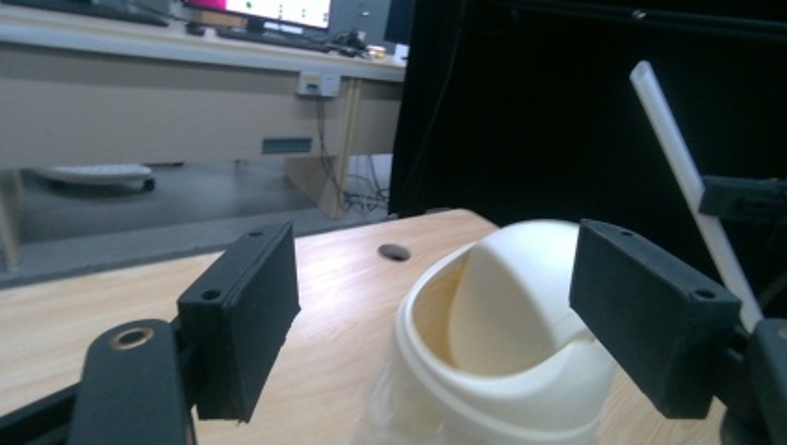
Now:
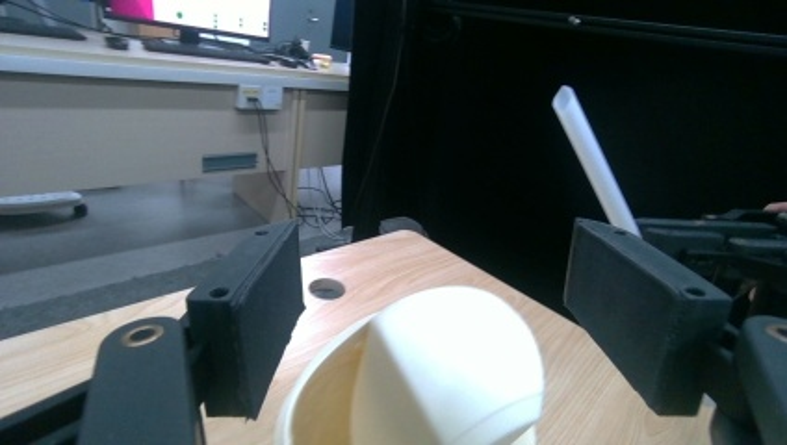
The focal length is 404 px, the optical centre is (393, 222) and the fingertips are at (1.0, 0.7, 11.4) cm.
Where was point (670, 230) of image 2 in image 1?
[733, 184]
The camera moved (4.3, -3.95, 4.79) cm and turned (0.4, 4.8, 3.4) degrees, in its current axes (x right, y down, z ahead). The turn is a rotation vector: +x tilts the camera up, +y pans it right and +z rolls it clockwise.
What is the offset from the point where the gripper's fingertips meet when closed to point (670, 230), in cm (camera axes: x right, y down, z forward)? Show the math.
Match in image 1: (733, 184)
Lens distortion: small
With the camera's turn undone = (733, 184) rotated by (-0.4, -4.8, -3.4) degrees = (676, 171)
Disparity in y = 171 - 230 = -59 px
Pixels from centre = 171 - 222 = -51 px
Depth = (focal length * move down - pixels from centre * move ahead) / disparity = (404 * (-3.95) - (-51) * 4.79) / (-59) = (-1595.8 - (-244.29)) / (-59) = -1351.51 / (-59) = 22.9 cm
Right of the camera ~ 15.9 cm
Down from the camera ~ 0.5 cm
Offset = (right, down, depth) - fingertips = (15.9, 0.5, 22.9) - (1.0, 0.7, 11.4) = (14.9, -0.2, 11.5) cm
Would the fingertips close on that exact spot? no
